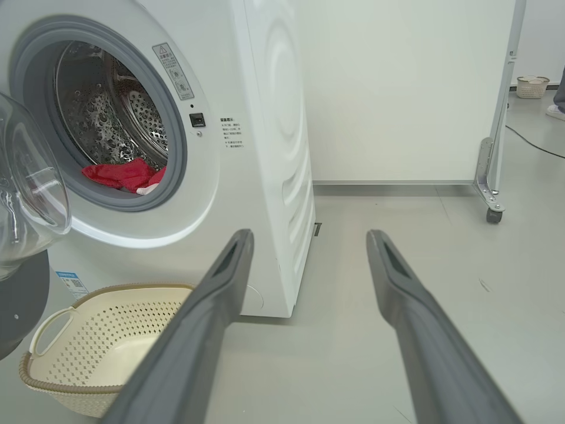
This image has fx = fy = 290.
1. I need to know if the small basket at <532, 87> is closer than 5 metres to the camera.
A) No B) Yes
B
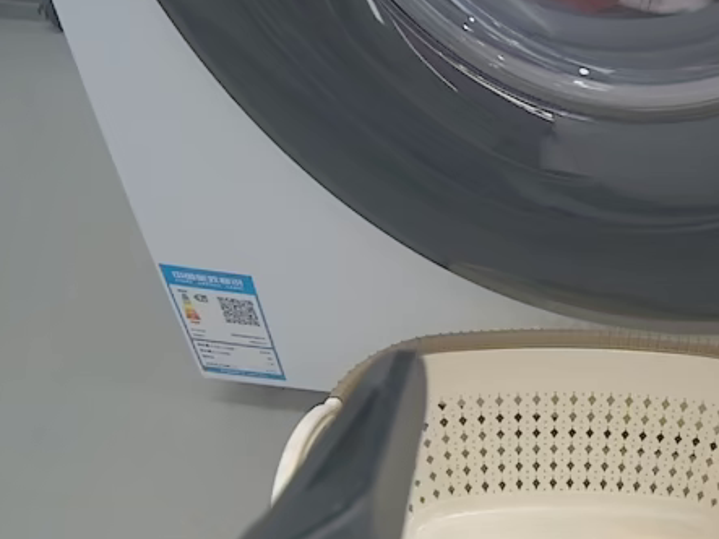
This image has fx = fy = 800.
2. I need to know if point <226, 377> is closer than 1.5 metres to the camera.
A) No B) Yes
B
